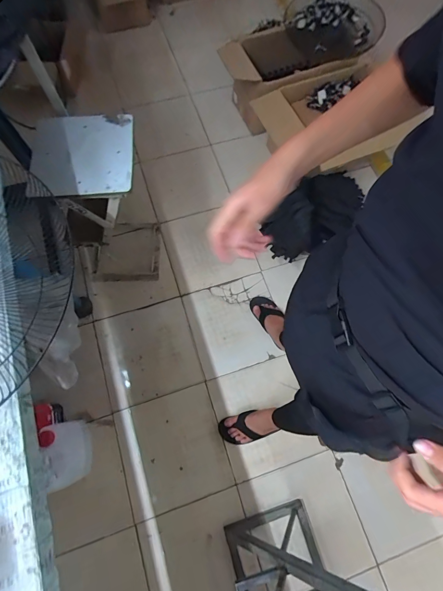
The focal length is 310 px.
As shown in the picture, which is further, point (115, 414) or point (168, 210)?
point (168, 210)

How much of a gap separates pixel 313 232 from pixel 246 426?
92.6cm

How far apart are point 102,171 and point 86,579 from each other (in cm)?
139.4

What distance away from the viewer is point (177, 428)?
1266 millimetres

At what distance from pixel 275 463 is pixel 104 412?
729mm

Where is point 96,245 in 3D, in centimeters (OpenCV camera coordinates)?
(-48.9, -19.7, 120.8)

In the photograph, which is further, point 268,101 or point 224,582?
point 268,101

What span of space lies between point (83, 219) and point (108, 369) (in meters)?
0.652

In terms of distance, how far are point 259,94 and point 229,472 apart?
164.1cm

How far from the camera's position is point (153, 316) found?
142.8 centimetres

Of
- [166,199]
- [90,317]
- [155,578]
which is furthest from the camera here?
[166,199]

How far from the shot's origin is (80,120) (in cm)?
97.8

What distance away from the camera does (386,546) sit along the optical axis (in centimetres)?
115.4

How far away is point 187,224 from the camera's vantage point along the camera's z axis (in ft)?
5.110

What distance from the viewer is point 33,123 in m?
1.391

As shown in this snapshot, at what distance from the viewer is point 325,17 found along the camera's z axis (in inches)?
64.34

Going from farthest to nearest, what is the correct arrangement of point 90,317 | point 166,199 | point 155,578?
point 166,199
point 90,317
point 155,578

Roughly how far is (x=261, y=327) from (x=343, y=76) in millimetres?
1321

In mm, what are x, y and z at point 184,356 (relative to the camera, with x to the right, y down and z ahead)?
(-163, 269, 1352)

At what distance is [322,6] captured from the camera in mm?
1634

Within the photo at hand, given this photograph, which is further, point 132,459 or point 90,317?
point 90,317

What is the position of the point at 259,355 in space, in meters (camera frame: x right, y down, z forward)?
(0.166, 0.264, 1.359)

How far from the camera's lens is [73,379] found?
95.5cm
